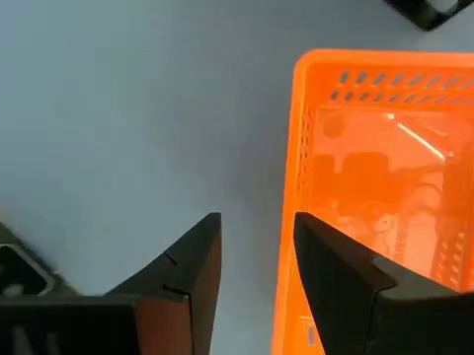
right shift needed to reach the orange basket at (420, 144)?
yes

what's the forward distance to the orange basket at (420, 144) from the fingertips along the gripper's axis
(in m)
0.067

